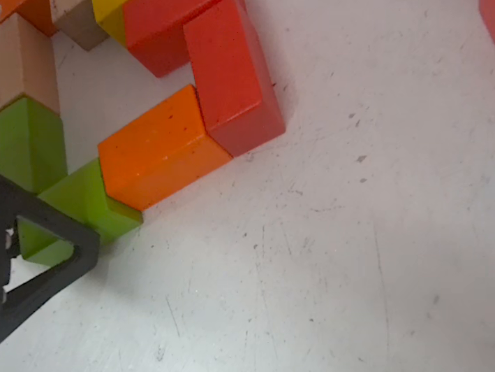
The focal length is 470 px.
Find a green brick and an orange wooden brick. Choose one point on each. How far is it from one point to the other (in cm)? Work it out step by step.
Green brick: pixel (77, 198), depth ≈ 24.7 cm
Orange wooden brick: pixel (161, 151), depth ≈ 22.8 cm
Offset in the image plane ≈ 5.1 cm
Depth offset = 24.7 - 22.8 = 1.9 cm
Distance = √(offset in the image plane² + depth offset²) = √(5.1² + 1.9²) = 5.4 cm
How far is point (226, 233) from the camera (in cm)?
23.3
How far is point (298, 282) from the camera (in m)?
0.211
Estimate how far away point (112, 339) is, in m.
0.250
